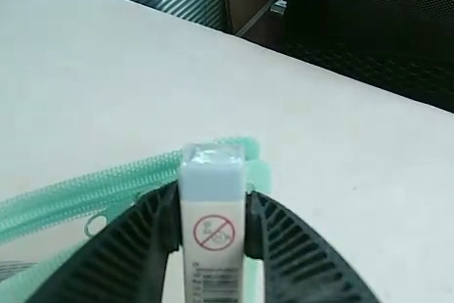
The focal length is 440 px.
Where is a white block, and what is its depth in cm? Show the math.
Position in the image: (214, 252)
Opposite edges: (183, 253), (243, 253)
Size in pixels = 243 - 183 = 60 px
Actual size: about 1.7 cm
Distance = focal length * actual size / size in pixels = 440 * 1.7 / 60 = 12.5 cm
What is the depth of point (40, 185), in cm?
40.3
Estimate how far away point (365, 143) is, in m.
0.439
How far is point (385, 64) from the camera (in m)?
0.669
